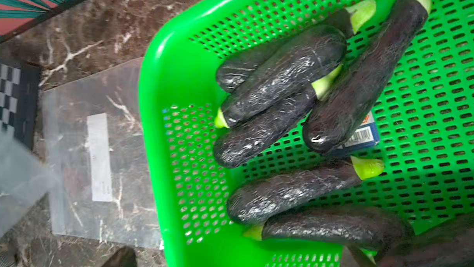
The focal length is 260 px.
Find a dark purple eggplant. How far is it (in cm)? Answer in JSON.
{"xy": [271, 196], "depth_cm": 25.5}
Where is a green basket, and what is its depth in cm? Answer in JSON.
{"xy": [471, 111], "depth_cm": 21.0}
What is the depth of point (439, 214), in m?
0.220
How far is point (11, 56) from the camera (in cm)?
60.7
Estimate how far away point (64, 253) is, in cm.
50.3
